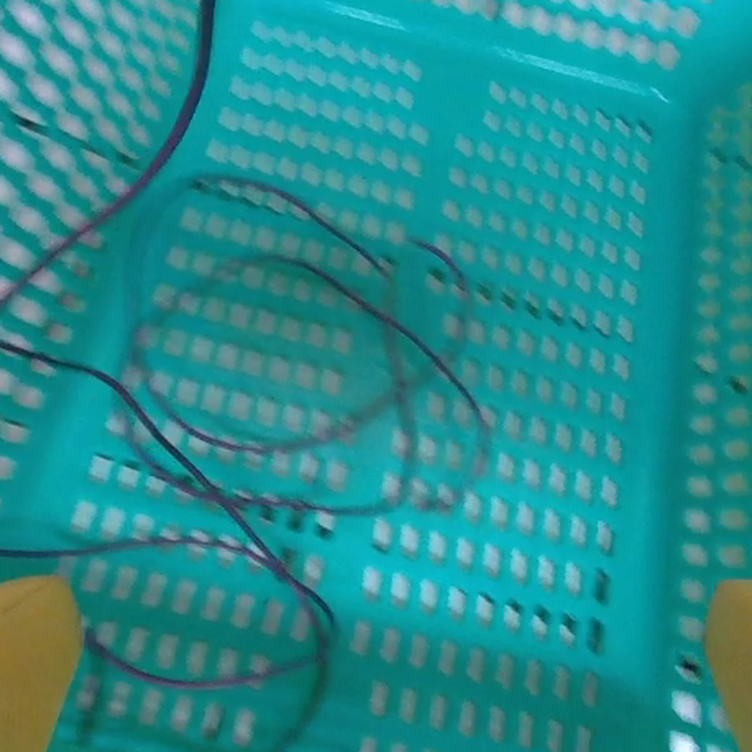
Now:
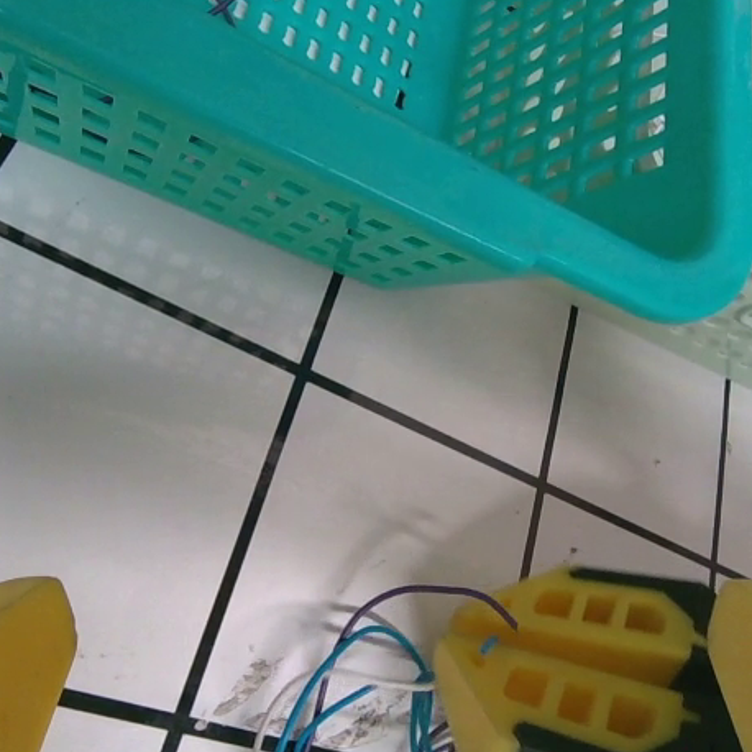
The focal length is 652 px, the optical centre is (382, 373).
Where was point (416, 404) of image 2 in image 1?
out of view
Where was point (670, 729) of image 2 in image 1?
out of view
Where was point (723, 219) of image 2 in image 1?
out of view
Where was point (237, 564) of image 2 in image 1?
out of view
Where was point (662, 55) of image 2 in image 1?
out of view
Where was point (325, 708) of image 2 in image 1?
out of view
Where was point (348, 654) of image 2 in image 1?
out of view
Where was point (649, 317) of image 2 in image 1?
out of view
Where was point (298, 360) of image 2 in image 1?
out of view
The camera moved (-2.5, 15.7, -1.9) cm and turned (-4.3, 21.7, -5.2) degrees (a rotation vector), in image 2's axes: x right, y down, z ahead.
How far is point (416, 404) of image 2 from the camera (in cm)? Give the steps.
Match in image 1: out of view, so can't triangulate
Depth by eye ≈ 21.9 cm
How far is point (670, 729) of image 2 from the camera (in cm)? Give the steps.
Match in image 1: out of view, so can't triangulate
Depth by eye ≈ 13.7 cm
